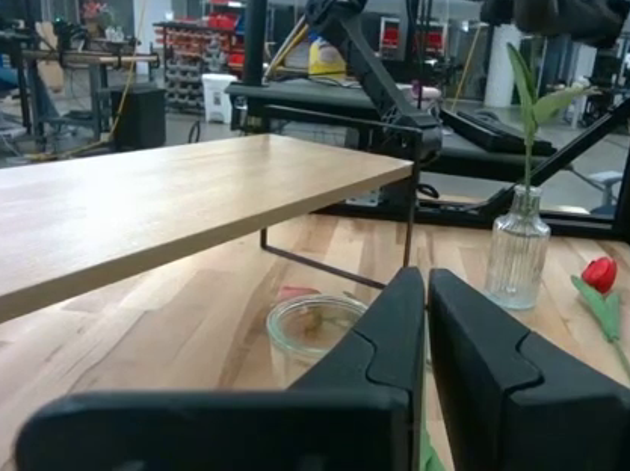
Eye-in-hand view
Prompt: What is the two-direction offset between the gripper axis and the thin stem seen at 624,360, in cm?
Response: Right 21.8 cm / down 23.9 cm

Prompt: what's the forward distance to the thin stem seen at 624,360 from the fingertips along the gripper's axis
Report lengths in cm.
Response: 28.5 cm

